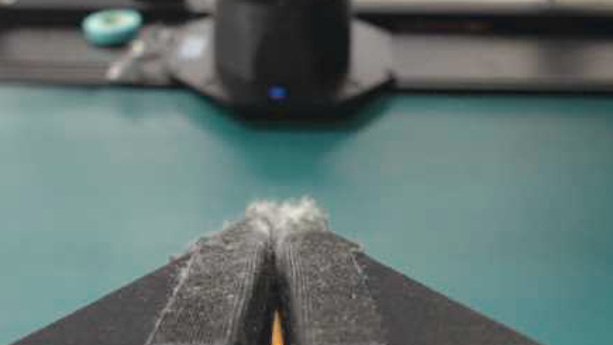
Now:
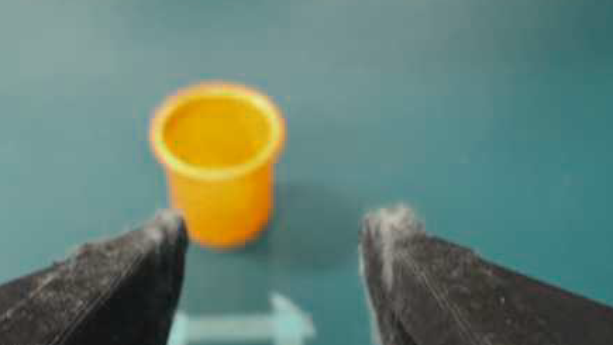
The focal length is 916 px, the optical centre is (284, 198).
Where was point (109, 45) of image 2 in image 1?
[212, 226]
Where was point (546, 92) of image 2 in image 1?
[590, 284]
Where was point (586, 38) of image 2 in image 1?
out of view
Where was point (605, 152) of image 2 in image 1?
out of view
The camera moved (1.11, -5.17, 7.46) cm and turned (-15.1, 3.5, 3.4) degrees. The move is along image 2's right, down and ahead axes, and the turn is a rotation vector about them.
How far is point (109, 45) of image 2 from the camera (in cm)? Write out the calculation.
Same point in image 1: (212, 226)
Lens distortion: small
Corrected for the turn = (212, 226) rotated by (15.1, -3.5, -3.4) degrees = (147, -14)
Shift in y = -14 − 45 = -59 px
Pixels from centre = -14 − 198 = -212 px
Depth = (focal length × move down − pixels from centre × move ahead) / shift = (916 × (-5.17) − (-212) × 7.46) / (-59) = (-4735.72 − (-1581.52)) / (-59) = -3154.2 / (-59) = 53.5 cm
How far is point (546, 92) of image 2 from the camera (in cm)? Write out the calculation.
Same point in image 1: (590, 284)
Lens distortion: small
Corrected for the turn = (590, 284) rotated by (15.1, -3.5, -3.4) degrees = (529, 25)
Shift in y = 25 − 92 = -67 px
Pixels from centre = 25 − 198 = -173 px
Depth = (focal length × move down − pixels from centre × move ahead) / shift = (916 × (-5.17) − (-173) × 7.46) / (-67) = (-4735.72 − (-1290.58)) / (-67) = -3445.14 / (-67) = 51.4 cm
